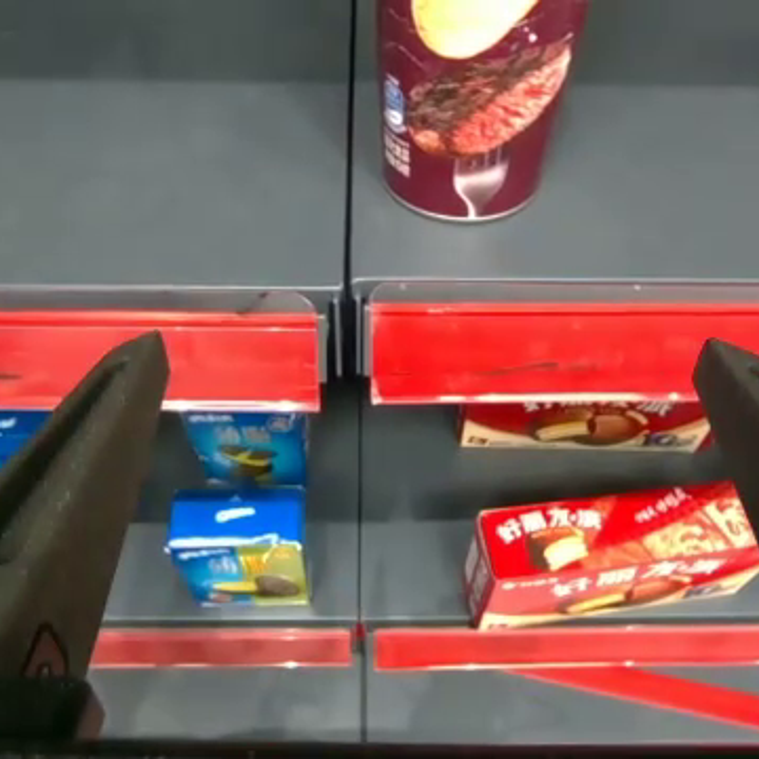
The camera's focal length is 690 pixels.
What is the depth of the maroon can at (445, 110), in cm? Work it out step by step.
Actual size ≈ 6.8 cm
Edge pixels: (382, 110), (555, 110)
Size in pixels = 555 − 382 = 173 px
Distance from the camera = focal length × actual size / size in pixels = 690 × 6.8 / 173 = 27.1 cm
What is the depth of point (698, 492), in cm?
57.8
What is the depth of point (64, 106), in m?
0.334
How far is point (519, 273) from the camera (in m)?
0.287
